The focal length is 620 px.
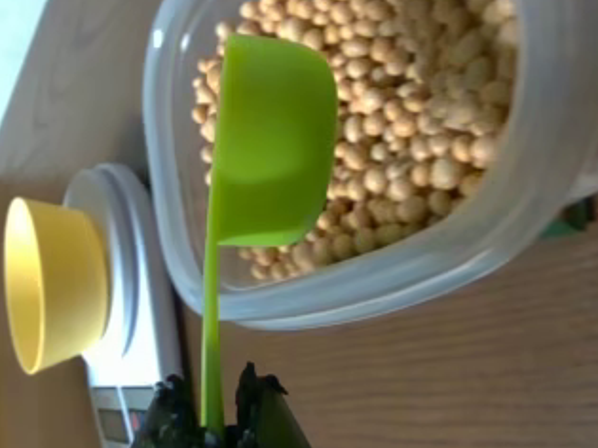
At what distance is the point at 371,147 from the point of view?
0.590ft

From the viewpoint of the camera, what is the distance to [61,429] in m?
0.66

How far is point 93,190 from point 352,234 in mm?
277

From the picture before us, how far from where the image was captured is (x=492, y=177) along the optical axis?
0.370ft

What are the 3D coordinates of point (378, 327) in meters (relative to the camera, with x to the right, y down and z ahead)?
(0.029, 0.039, 0.241)

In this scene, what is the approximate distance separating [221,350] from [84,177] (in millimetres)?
168

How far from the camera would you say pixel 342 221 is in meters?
0.18

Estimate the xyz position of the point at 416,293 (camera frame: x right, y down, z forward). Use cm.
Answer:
(2.4, 1.4, 13.2)

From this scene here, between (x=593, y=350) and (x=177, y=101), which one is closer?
(x=593, y=350)

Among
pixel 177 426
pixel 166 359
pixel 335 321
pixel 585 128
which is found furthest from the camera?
pixel 166 359

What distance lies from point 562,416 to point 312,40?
5.11 inches

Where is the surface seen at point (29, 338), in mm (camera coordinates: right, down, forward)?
(-196, 84, 426)

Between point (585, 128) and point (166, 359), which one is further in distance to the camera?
point (166, 359)

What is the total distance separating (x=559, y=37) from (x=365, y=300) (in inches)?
2.62

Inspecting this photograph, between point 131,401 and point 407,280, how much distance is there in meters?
0.33

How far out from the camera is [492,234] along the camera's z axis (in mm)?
114

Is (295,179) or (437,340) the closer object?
(295,179)

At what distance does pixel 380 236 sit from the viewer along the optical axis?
164mm

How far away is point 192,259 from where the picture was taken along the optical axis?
0.21 meters

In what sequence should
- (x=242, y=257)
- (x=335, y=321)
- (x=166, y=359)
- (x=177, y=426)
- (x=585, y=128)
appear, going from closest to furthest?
(x=177, y=426), (x=585, y=128), (x=335, y=321), (x=242, y=257), (x=166, y=359)

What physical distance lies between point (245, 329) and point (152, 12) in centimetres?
22.5

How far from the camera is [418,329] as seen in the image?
0.740 ft

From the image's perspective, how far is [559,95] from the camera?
101mm
